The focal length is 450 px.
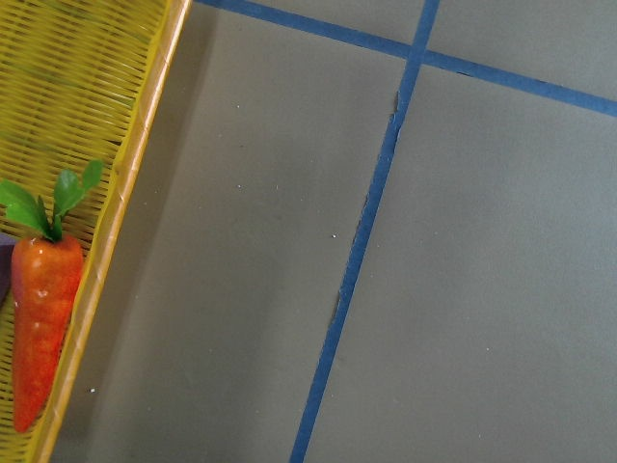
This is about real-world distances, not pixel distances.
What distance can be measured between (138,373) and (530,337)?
0.285 metres

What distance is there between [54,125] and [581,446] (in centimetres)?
44.3

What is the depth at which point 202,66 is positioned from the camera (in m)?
0.315

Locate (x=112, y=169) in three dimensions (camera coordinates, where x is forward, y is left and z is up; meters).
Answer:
(0.305, 0.135, 0.042)

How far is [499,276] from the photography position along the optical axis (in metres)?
0.317

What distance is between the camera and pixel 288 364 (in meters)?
0.324

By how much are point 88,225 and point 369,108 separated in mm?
216

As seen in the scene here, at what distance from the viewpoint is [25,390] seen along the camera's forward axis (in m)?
0.303

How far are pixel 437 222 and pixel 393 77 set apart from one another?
0.107 meters

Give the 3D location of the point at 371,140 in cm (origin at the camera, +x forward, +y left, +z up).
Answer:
(31.6, -4.4, 6.4)

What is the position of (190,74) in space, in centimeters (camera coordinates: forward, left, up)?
(31.6, 8.5, 11.0)

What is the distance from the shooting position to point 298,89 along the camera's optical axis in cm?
31.5

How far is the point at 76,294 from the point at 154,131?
123 millimetres

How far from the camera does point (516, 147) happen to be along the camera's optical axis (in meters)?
0.314

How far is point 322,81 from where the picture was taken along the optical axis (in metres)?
0.315

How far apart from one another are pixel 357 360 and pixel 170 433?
148 millimetres

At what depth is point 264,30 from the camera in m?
0.314

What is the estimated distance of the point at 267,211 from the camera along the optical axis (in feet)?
1.050
